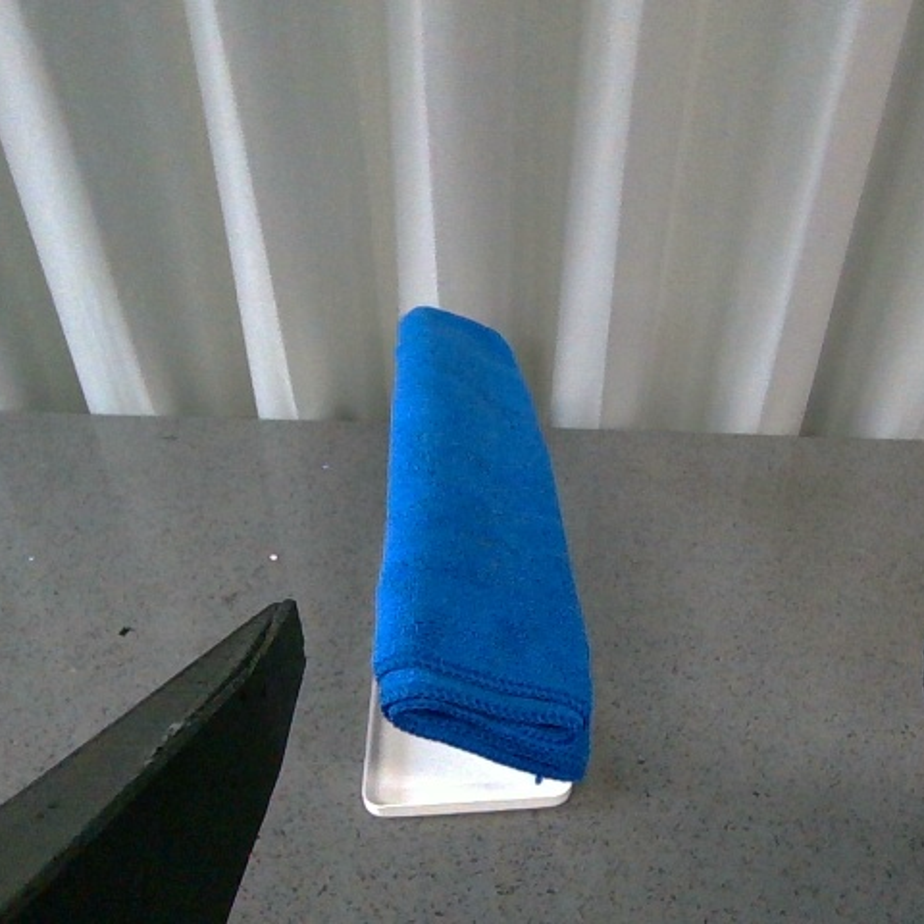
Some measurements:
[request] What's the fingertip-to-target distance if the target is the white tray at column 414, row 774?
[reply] 0.329 meters
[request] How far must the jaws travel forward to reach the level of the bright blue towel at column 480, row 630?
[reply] 0.159 meters
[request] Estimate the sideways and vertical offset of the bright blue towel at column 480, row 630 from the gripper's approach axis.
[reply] 0.031 meters to the left, then 0.140 meters down
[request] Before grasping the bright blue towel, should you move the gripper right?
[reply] No
